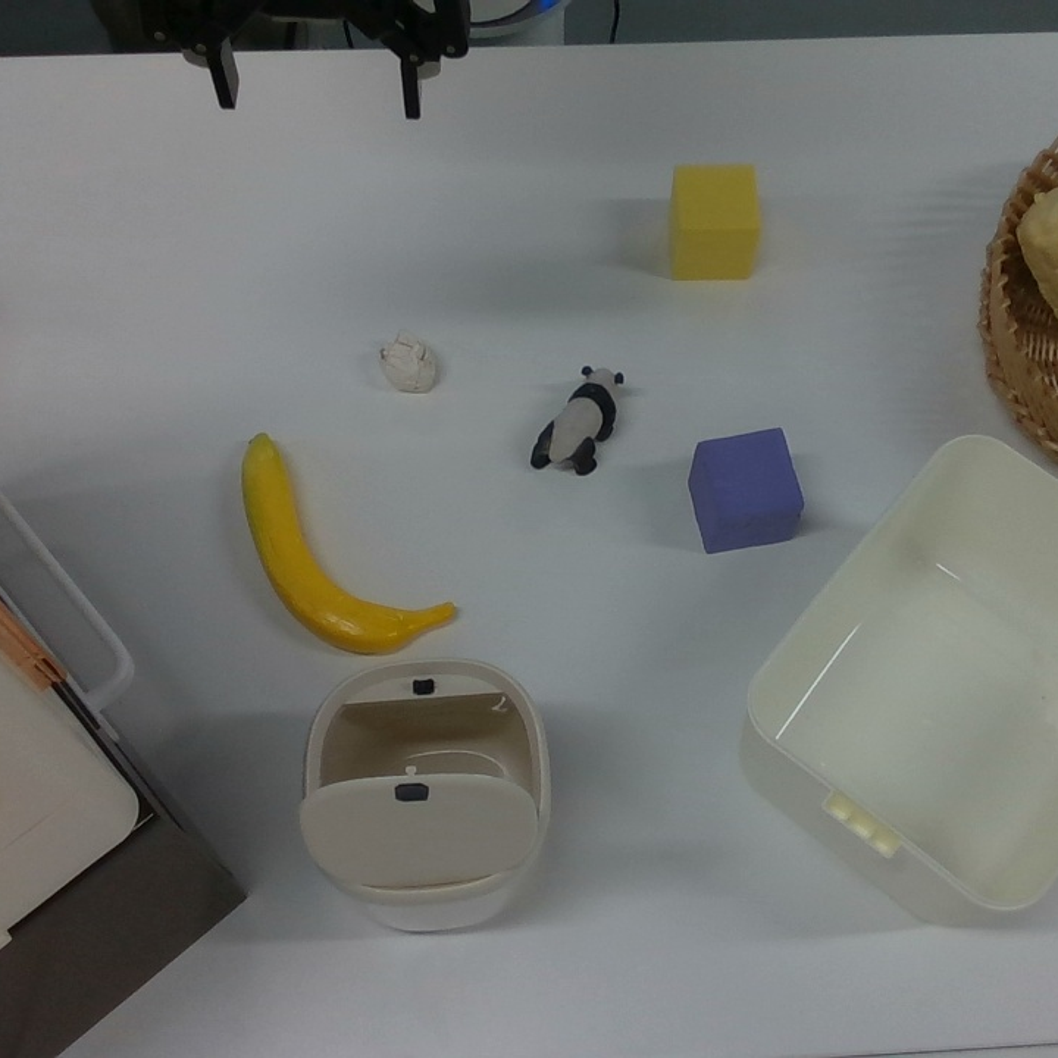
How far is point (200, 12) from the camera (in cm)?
61.8
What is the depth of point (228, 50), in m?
0.647
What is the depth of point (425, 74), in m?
0.639
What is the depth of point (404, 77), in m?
0.636
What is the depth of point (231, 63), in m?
0.652
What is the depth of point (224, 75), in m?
0.641
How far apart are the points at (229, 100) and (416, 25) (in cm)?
10.6
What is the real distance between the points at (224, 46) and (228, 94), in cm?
2.3
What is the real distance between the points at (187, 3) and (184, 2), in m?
0.001
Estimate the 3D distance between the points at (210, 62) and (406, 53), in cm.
9.6
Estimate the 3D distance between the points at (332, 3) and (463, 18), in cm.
6.7
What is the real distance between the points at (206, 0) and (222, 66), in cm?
3.0
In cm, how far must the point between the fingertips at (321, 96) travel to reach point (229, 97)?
4.5
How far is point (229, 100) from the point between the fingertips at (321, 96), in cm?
4.5
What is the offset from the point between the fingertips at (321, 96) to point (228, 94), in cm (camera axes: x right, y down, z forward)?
-4.3, 0.4, -1.3
